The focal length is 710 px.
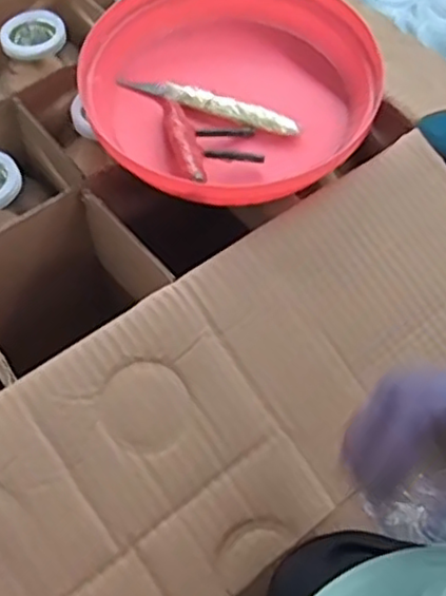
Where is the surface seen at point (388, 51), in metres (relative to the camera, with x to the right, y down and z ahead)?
(0.154, -0.229, 0.650)

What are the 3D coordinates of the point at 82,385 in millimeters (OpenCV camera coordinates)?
(-85, 53, 438)

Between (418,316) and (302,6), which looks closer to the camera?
(418,316)

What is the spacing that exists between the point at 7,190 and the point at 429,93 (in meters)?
0.355

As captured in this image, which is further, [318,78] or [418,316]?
[318,78]

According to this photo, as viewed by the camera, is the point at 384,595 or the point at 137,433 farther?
the point at 137,433

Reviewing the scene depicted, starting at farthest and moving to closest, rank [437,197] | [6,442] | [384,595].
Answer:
[437,197], [6,442], [384,595]

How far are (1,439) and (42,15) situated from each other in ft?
1.289

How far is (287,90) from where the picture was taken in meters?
0.580

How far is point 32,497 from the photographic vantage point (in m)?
0.418

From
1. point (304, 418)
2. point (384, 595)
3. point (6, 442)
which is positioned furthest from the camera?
point (304, 418)

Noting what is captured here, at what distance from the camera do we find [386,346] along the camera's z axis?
1.628ft

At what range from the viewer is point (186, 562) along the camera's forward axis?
0.436 meters

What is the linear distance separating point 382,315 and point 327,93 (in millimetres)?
191

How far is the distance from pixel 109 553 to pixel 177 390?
10.1cm

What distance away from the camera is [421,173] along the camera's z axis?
0.533m

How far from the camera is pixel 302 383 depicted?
47.5cm

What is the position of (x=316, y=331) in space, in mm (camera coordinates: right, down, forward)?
(63, 22, 486)

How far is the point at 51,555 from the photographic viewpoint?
416 millimetres

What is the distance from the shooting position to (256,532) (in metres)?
0.445

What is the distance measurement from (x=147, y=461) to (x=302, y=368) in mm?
117

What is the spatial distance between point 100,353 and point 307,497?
0.158 meters

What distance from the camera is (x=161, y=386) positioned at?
45.1 centimetres
